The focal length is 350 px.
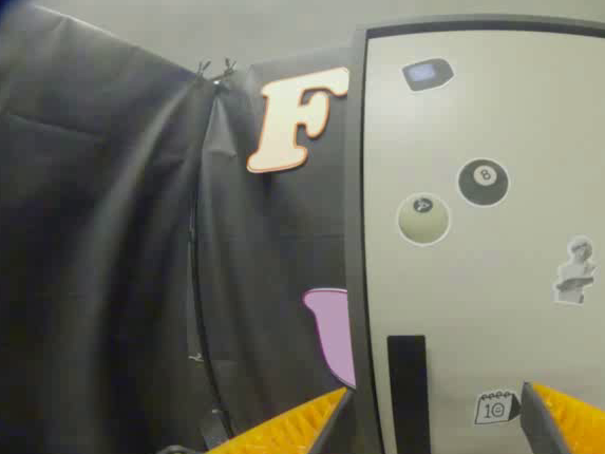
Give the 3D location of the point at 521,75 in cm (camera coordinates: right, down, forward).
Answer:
(16.3, -15.2, 21.9)

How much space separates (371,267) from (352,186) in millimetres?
72

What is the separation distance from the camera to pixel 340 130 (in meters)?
0.770

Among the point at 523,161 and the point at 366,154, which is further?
the point at 366,154

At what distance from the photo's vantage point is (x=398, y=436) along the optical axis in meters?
0.218

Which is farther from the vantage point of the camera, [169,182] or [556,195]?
[169,182]

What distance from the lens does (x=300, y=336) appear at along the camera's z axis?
74.1 cm

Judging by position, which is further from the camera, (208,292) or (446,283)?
(208,292)

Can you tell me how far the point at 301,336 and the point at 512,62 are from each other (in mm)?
699

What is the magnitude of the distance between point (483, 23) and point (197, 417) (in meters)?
1.078

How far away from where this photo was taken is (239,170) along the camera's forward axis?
2.953ft

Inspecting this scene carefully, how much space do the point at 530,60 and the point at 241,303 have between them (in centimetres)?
79.0

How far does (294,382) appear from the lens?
2.411 ft

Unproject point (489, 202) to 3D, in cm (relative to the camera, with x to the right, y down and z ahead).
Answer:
(12.9, -2.2, 21.7)

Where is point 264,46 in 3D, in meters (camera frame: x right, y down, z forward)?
(-0.200, -0.702, 1.063)

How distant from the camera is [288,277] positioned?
30.48 inches

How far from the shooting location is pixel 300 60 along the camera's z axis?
2.992 ft

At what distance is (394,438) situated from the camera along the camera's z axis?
21.9 centimetres

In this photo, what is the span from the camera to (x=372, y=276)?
245mm

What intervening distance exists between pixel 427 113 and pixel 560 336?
22.2 centimetres

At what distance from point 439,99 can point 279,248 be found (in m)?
0.599

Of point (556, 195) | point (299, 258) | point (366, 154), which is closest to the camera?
point (556, 195)

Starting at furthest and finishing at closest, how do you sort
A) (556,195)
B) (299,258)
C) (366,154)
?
(299,258)
(366,154)
(556,195)
